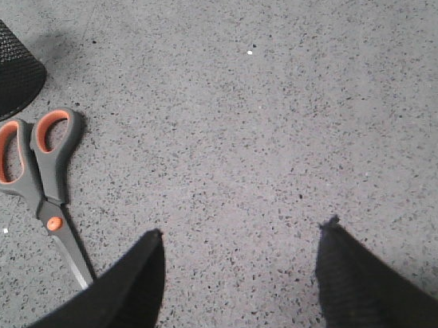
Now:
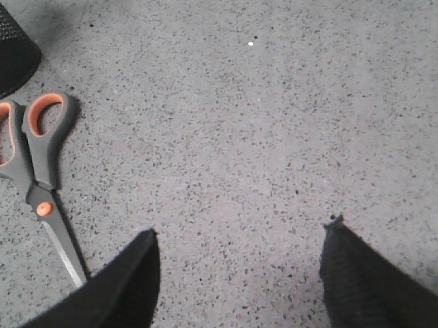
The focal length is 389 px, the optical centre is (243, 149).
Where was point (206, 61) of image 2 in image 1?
[206, 72]
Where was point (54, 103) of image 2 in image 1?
[60, 120]
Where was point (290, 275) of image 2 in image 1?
[296, 279]
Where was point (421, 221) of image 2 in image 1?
[425, 220]
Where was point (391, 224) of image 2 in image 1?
[395, 224]
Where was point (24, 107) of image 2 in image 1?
[31, 125]
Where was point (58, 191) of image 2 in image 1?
[67, 205]
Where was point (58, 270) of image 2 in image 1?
[70, 283]
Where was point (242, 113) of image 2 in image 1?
[243, 121]
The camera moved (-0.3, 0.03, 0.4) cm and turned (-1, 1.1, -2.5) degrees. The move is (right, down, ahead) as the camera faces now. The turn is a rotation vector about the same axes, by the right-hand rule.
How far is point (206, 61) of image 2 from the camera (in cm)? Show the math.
Same point in image 1: (206, 72)
Lens distortion: small
Corrected for the turn = (206, 72) rotated by (1, -1.1, 2.5) degrees = (202, 63)
Disparity in x = 202 − 206 = -4 px, too small to triangulate
Depth ≈ 32.9 cm
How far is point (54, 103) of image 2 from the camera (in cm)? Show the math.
Same point in image 1: (60, 120)
Lens distortion: small
Corrected for the turn = (60, 120) rotated by (1, -1.1, 2.5) degrees = (52, 105)
Disparity in x = 52 − 54 = -2 px, too small to triangulate
Depth ≈ 33.3 cm
